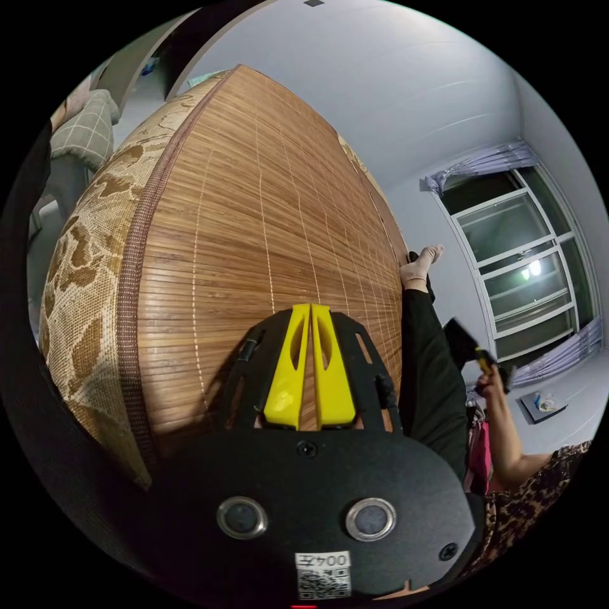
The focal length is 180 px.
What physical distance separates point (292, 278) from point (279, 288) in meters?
0.04

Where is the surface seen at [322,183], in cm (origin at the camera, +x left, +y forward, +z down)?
(-5.3, 52.7, -43.9)

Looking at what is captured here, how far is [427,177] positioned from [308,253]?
4.36 meters

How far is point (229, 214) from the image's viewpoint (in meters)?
0.22

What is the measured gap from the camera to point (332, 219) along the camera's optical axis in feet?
1.59

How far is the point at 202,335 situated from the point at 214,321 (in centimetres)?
2.1

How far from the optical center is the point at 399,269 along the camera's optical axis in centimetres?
108.7

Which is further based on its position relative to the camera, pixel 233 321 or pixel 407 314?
pixel 407 314

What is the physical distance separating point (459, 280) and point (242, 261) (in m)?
3.73

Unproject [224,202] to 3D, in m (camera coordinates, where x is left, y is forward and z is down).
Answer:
(0.119, 0.213, -0.154)

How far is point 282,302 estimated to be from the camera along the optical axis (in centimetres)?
25.6

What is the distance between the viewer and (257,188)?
27.6cm

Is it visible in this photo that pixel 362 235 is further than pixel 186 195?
Yes

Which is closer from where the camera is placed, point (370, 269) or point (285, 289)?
point (285, 289)

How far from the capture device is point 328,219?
1.520 ft

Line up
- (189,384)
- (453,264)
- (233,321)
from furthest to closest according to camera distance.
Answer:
(453,264) → (233,321) → (189,384)

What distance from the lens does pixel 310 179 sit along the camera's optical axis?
1.516ft

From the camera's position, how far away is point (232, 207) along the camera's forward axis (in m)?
0.22

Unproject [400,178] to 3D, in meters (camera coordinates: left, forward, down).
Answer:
(-2.041, 2.957, -2.871)

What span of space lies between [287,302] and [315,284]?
0.301 feet

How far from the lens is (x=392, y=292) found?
78.6 centimetres

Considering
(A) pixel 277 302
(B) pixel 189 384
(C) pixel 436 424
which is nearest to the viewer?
(B) pixel 189 384

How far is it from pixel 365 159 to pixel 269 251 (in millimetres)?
3674
